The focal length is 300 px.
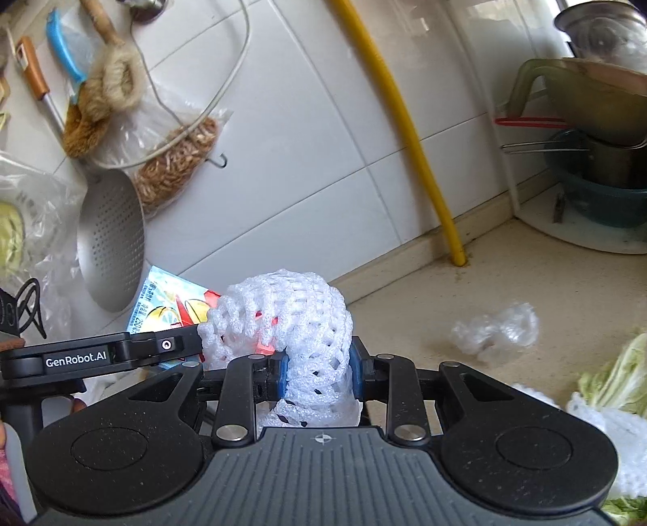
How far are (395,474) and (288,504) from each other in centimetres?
2.0

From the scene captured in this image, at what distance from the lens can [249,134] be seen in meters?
0.313

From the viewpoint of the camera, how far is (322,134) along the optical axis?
0.327 m

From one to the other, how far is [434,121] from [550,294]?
255mm

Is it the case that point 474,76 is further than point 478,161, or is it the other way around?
point 478,161

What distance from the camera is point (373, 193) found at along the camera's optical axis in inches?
14.79

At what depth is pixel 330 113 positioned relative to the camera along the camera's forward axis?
12.35 inches

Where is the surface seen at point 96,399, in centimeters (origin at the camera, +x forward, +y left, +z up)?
(44.9, 48.3, -27.0)

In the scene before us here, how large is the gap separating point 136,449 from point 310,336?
85mm

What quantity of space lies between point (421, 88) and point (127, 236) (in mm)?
404

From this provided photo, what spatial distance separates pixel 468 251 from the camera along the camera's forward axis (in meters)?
0.402

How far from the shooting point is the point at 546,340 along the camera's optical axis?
0.249 metres

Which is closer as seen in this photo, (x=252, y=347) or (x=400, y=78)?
(x=252, y=347)

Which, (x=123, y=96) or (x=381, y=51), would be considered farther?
(x=381, y=51)

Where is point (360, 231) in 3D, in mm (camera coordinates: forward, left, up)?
(405, -45, 53)

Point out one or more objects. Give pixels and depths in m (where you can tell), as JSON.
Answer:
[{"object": "yellow pipe", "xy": [404, 120], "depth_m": 0.314}, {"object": "white foam fruit net", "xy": [283, 324]}, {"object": "crumpled clear plastic wrap", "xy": [497, 327]}, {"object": "counter", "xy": [424, 315], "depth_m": 0.362}, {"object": "carton", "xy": [170, 308]}]

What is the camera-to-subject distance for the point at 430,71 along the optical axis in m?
0.292

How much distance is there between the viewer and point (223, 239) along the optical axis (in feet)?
1.252
